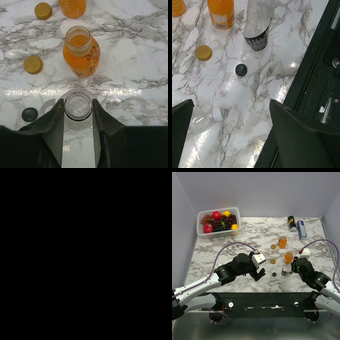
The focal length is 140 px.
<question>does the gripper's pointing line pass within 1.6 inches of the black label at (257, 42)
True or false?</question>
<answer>false</answer>
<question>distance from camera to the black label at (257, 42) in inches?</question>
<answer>11.7</answer>
